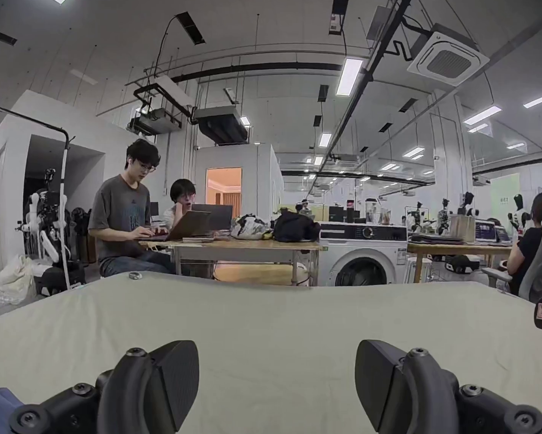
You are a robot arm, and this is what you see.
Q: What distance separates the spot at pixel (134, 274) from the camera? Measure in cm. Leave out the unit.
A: 86
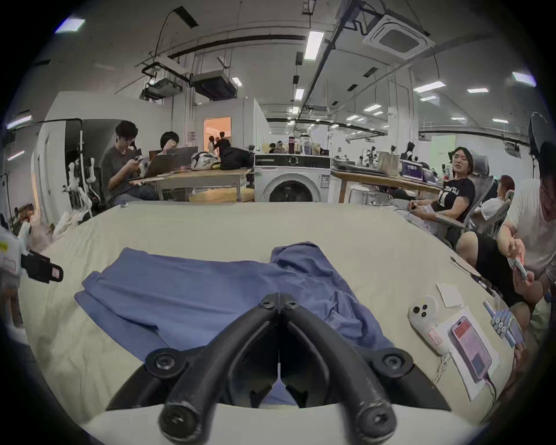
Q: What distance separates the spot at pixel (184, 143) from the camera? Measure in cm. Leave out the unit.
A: 477
